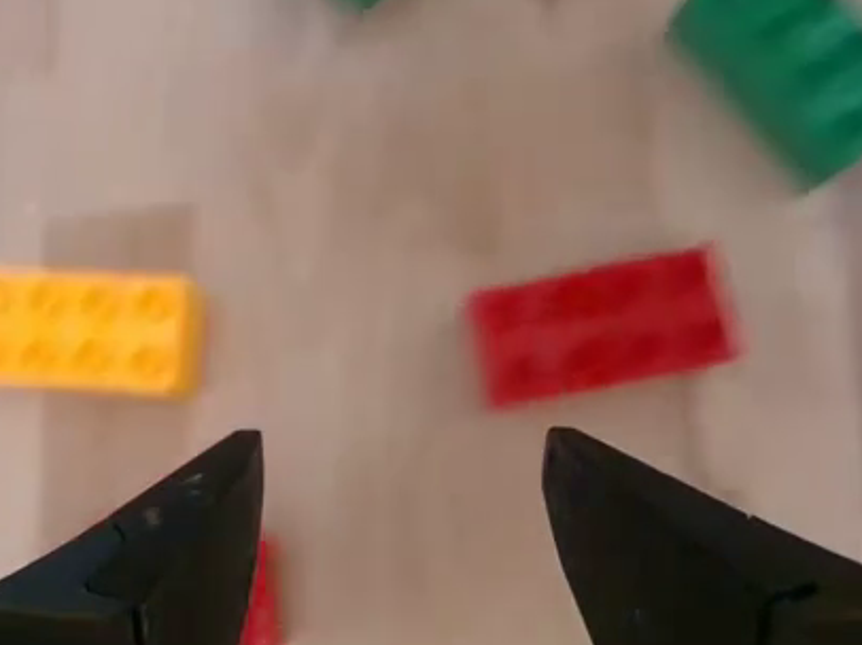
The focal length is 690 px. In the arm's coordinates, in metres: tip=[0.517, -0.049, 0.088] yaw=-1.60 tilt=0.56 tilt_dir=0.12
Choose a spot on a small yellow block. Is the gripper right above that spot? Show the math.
Small yellow block: at (85, 332)
Where the gripper would land: (406, 482)
Offset right in the image: about -0.086 m
Offset up in the image: about 0.040 m
Image right, in the arm's axes = (cos(yaw), sin(yaw)) = (cos(-1.60), sin(-1.60)) = (-0.029, -1.000)
Image up, in the arm's axes = (-sin(yaw), cos(yaw)) = (1.000, -0.029)
Move = offset right * image right + offset up * image up = -0.086 * (-0.029, -1.000) + 0.040 * (1.000, -0.029) = (0.042, 0.085) m
New position = tip + move = (0.517, -0.049) + (0.042, 0.085) = (0.559, 0.036) m
Length of the move = sqrt(0.042^2 + 0.085^2) = 0.095 m
Lined up (within 0.02 m)? 0.095 >= 0.02, so no
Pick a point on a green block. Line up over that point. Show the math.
Green block: at (826, 83)
Where the gripper would land: (406, 482)
Offset right in the image: about 0.111 m
Offset up in the image: about 0.099 m
Image right, in the arm's axes = (cos(yaw), sin(yaw)) = (cos(-1.60), sin(-1.60)) = (-0.029, -1.000)
Image up, in the arm's axes = (-sin(yaw), cos(yaw)) = (1.000, -0.029)
Move = offset right * image right + offset up * image up = 0.111 * (-0.029, -1.000) + 0.099 * (1.000, -0.029) = (0.096, -0.114) m
New position = tip + move = (0.517, -0.049) + (0.096, -0.114) = (0.613, -0.163) m
Length of the move = sqrt(0.096^2 + (-0.114)^2) = 0.149 m
Already lined up (within 0.02 m)? 0.149 >= 0.02, so no
